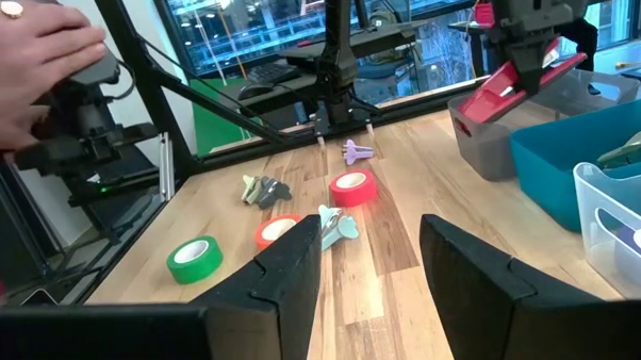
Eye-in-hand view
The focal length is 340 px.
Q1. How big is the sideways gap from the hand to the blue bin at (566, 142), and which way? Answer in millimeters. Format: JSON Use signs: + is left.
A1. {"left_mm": -253}

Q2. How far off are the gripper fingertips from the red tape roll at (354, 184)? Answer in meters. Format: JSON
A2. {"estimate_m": 0.382}

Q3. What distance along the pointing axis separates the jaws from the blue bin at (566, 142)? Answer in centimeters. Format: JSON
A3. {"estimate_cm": 29.1}

